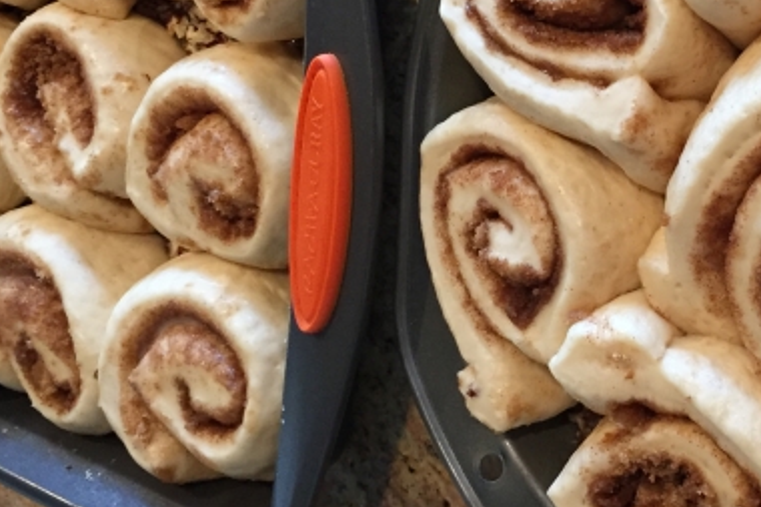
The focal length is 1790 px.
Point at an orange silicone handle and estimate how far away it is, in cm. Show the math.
Location: (321, 193)
Endpoints: (313, 331), (327, 55)
Apparent size = sqrt((327 - 313)^2 + (331 - 55)^2) = 276 px
True size: about 8.4 cm
Distance = focal length * true size / apparent size = 1790 * 8.4 / 276 = 54.5 cm
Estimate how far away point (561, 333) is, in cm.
51.0
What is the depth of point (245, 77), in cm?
58.1
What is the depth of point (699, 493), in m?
0.485
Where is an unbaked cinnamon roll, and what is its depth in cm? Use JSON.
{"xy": [697, 477], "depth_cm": 48.5}
